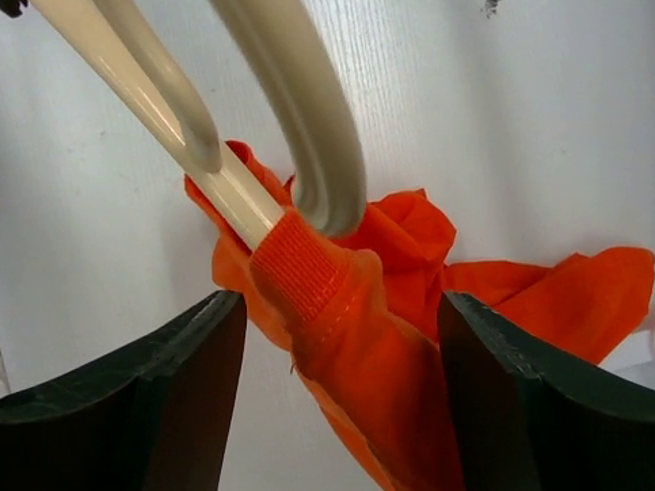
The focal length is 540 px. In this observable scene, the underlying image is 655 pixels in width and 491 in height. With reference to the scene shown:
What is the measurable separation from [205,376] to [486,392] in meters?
0.057

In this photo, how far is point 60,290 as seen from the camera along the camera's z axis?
41.1cm

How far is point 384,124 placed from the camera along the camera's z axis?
17.29 inches

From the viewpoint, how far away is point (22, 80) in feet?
1.302

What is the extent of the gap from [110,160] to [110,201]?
0.102 feet

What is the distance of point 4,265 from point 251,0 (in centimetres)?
41.2

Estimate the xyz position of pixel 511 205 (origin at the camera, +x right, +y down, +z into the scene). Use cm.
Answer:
(16.0, -3.5, 46.0)

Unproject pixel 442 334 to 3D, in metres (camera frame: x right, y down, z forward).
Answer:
(0.030, 0.023, 0.140)

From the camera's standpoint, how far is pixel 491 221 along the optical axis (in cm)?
45.8

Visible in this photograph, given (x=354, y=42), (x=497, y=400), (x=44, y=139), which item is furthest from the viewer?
(x=354, y=42)

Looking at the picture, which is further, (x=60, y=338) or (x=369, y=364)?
(x=60, y=338)

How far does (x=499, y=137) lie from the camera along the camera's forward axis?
17.88 inches

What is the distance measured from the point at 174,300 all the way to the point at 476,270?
0.812ft

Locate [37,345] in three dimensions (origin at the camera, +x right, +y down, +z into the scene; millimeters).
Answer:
(-221, 76, 411)

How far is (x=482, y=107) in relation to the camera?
0.450m

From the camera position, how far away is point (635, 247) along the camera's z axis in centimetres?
47.9

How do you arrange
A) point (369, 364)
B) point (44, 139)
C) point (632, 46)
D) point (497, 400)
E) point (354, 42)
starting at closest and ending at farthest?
point (497, 400) → point (369, 364) → point (44, 139) → point (354, 42) → point (632, 46)

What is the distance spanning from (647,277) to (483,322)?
40.9 cm

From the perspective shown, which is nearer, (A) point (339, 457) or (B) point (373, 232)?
(B) point (373, 232)

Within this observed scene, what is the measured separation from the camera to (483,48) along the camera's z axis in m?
0.447

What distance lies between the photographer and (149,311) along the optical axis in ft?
1.383

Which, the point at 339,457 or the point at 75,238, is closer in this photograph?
the point at 75,238

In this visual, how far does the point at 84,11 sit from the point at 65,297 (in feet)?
1.092
